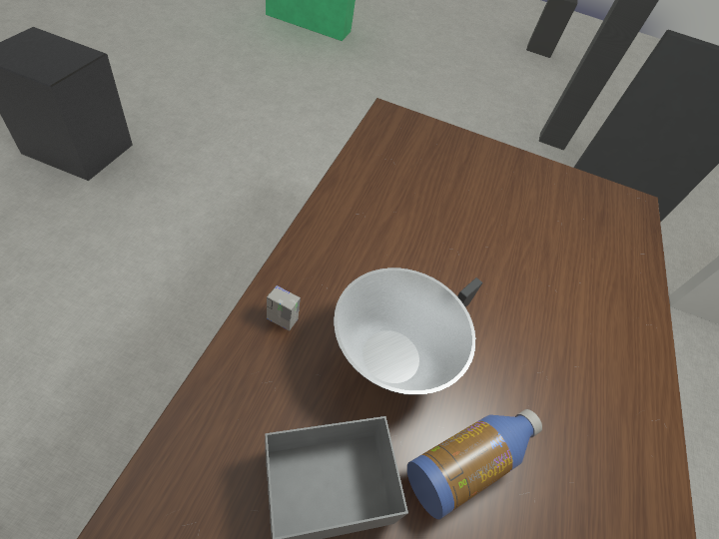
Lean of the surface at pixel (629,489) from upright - 90°
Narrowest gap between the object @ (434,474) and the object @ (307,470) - 2.2 cm
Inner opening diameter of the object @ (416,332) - 16.3 cm
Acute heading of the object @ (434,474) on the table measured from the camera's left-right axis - 30°
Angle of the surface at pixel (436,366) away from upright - 29°
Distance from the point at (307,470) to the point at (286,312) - 18.7 cm
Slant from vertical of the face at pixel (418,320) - 29°
